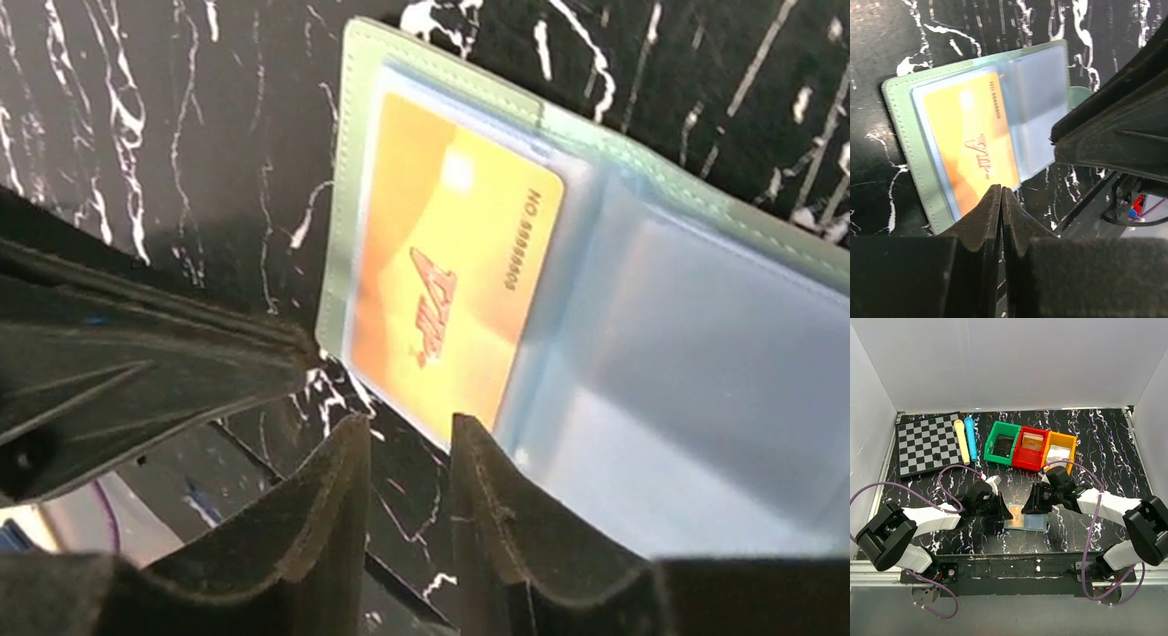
Query: What distance lies between the card at x=455, y=283 and the tips of the gripper, in inches? Roughly is fine.
Result: Estimated at 2 inches.
